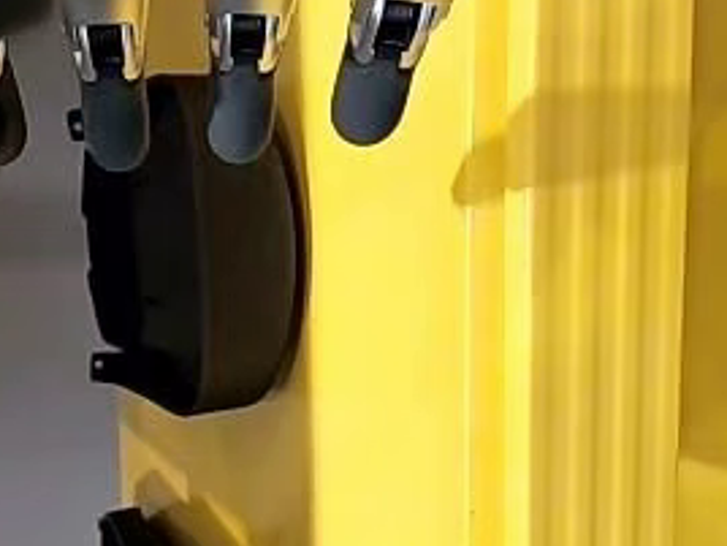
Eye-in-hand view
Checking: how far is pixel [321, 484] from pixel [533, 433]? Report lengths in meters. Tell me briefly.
The distance is about 0.124 meters.

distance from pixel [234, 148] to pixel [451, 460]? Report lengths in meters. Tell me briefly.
~0.098 meters

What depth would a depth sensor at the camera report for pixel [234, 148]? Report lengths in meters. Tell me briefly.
Estimated at 0.182 meters.

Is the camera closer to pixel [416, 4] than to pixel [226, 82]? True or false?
true

